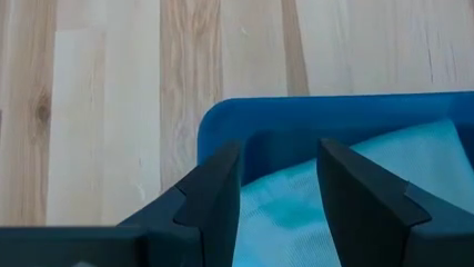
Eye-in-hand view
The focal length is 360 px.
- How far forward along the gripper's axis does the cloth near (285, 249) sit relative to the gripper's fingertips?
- 2.1 inches.
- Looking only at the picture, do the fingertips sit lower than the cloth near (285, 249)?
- No.
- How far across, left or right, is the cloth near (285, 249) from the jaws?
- 0.5 inches right.
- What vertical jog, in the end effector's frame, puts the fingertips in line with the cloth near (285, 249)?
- 3.4 inches down.
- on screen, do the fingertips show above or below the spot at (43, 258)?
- Above.
